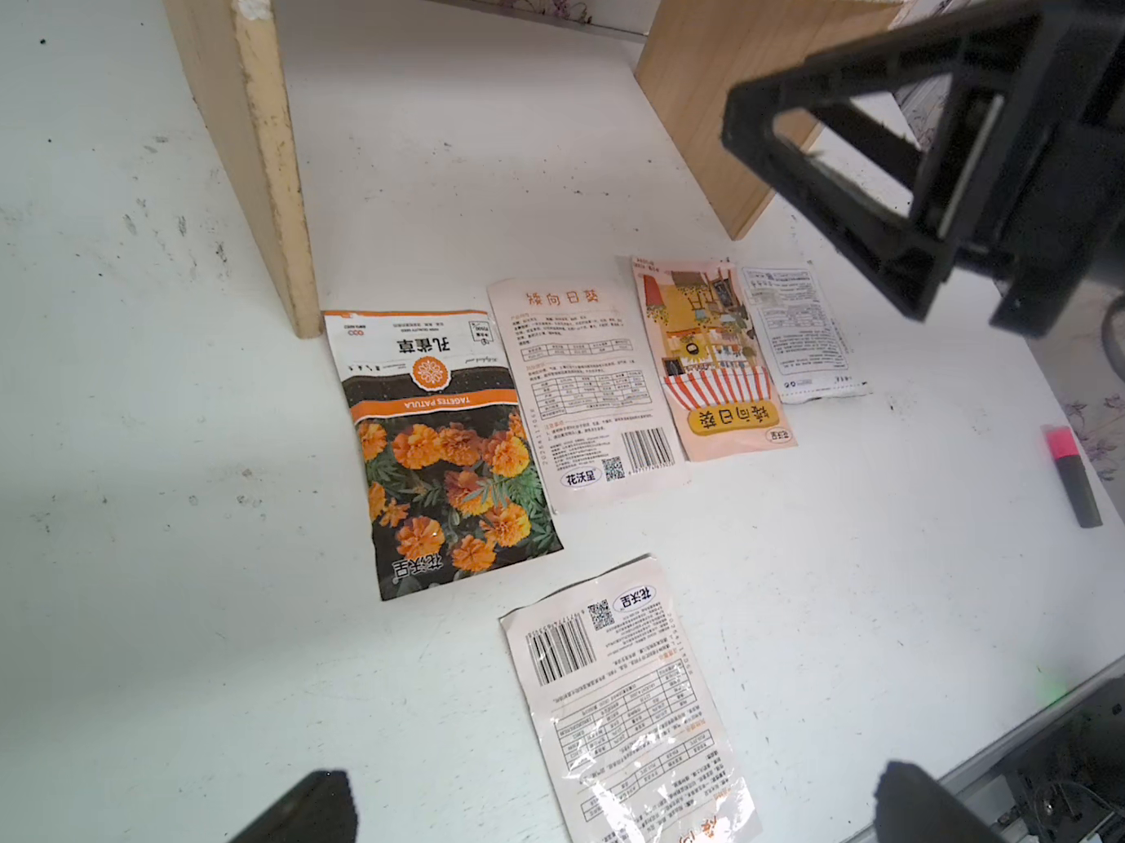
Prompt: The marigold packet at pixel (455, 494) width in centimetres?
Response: 10.2 cm

